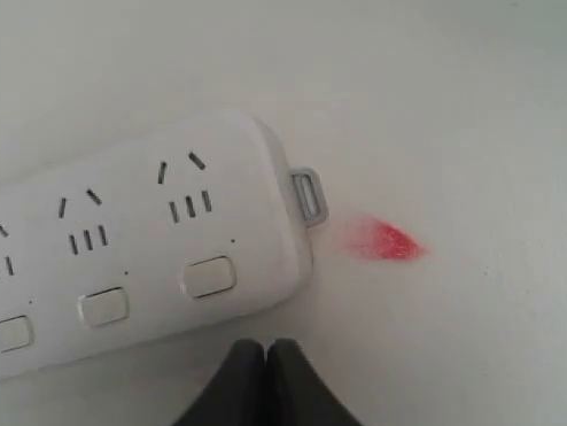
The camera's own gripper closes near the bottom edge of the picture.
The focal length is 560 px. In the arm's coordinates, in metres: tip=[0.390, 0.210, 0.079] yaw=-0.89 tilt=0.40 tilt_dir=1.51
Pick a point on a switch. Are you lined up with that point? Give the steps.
Switch: pixel (206, 278)
Going straight down, the gripper lands at: (331, 323)
Error right in the picture ≈ -0.040 m
Error up in the picture ≈ 0.018 m
Picture right, in the arm's axes = (cos(yaw), sin(yaw)) = (cos(-0.89), sin(-0.89)) = (0.629, -0.777)
Picture up, in the arm's axes = (-sin(yaw), cos(yaw)) = (0.777, 0.629)
Move = error right · picture right + error up · picture up = -0.040 · (0.629, -0.777) + 0.018 · (0.777, 0.629) = (-0.011, 0.042) m
New position = tip + move = (0.390, 0.210) + (-0.011, 0.042) = (0.379, 0.252) m
Length of the move = √((-0.011)² + 0.042²) = 0.043 m
Lined up (within 0.02 m)? 0.043 ≥ 0.02, so no
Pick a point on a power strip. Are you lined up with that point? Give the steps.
Power strip: pixel (170, 232)
Going straight down, the gripper lands at: (331, 323)
Error right in the picture ≈ -0.053 m
Error up in the picture ≈ 0.033 m
Picture right, in the arm's axes = (cos(yaw), sin(yaw)) = (cos(-0.89), sin(-0.89)) = (0.629, -0.777)
Picture up, in the arm's axes = (-sin(yaw), cos(yaw)) = (0.777, 0.629)
Move = error right · picture right + error up · picture up = -0.053 · (0.629, -0.777) + 0.033 · (0.777, 0.629) = (-0.008, 0.062) m
New position = tip + move = (0.390, 0.210) + (-0.008, 0.062) = (0.382, 0.272) m
Length of the move = √((-0.008)² + 0.062²) = 0.063 m
Lined up (within 0.02 m)? 0.063 ≥ 0.02, so no
